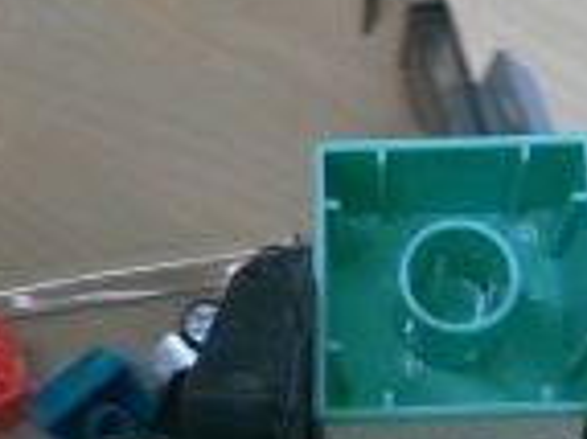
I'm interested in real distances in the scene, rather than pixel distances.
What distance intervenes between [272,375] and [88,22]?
0.207m

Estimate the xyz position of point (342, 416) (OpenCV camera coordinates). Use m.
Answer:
(0.005, 0.019, 0.087)

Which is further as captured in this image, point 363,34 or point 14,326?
point 14,326

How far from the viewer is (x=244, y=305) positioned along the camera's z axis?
8.9 cm

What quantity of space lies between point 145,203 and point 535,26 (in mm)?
202

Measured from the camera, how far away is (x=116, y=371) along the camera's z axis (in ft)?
0.917

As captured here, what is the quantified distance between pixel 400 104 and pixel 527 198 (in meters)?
0.146

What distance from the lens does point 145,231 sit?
33.7 cm

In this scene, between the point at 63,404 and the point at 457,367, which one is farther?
the point at 63,404

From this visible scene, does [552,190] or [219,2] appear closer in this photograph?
[552,190]

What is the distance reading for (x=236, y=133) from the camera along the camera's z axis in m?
0.299

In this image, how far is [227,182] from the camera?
318 millimetres

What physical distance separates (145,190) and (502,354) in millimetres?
235

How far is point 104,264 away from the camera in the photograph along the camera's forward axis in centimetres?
34.1

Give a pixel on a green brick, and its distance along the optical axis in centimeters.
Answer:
(461, 285), 10.7 centimeters

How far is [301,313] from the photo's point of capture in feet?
0.292

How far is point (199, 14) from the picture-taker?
0.262 m

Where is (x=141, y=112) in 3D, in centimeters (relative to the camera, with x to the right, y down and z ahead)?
(-4.7, -3.3, 29.1)
